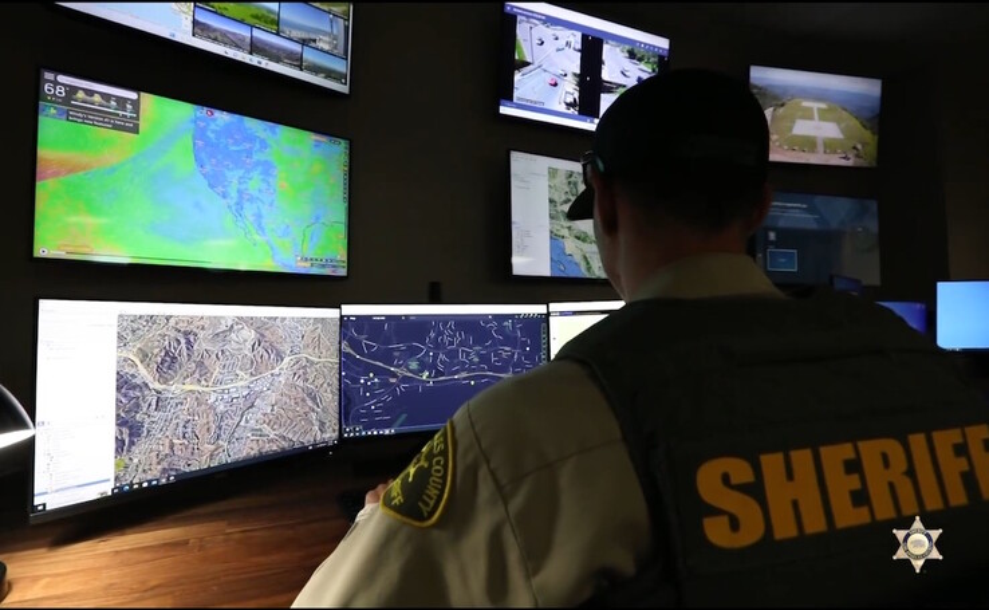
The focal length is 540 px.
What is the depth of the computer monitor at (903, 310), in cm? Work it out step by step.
Opposite edges: (879, 301), (925, 333)
Physical span ≈ 22.8 cm
Span in pixels = √((925 − 879)² + (333 − 301)²) = 56 px
Distance from the camera = focal length × physical span ÷ span in pixels = 540 × 22.8 ÷ 56 = 219.9 cm
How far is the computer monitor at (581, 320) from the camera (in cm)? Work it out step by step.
Opposite edges: (549, 356), (623, 302)
Physical span ≈ 26.8 cm
Span in pixels = √((623 − 549)² + (356 − 302)²) = 92 px
Distance from the camera = focal length × physical span ÷ span in pixels = 540 × 26.8 ÷ 92 = 157.3 cm
